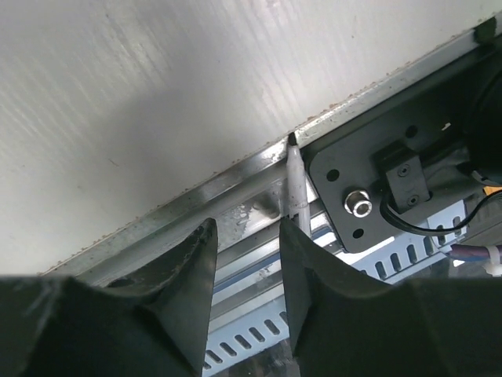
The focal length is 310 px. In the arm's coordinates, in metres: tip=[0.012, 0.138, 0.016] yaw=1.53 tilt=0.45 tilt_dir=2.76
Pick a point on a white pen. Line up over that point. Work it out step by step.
White pen: pixel (295, 168)
Going straight down, the gripper lands at: (247, 220)
Error right in the image ≈ 0.022 m
Error up in the image ≈ 0.029 m
Image right, in the arm's axes = (cos(yaw), sin(yaw)) = (cos(1.53), sin(1.53)) = (0.041, 0.999)
Image up, in the arm's axes = (-sin(yaw), cos(yaw)) = (-0.999, 0.041)
Move = error right × image right + error up × image up = 0.022 × (0.041, 0.999) + 0.029 × (-0.999, 0.041) = (-0.028, 0.023) m
Goal = tip + move = (0.012, 0.138) + (-0.028, 0.023) = (-0.016, 0.161) m
Distance to move = √((-0.028)² + 0.023²) = 0.036 m
Lined up to begin with (within 0.02 m)? 0.036 ≥ 0.02, so no
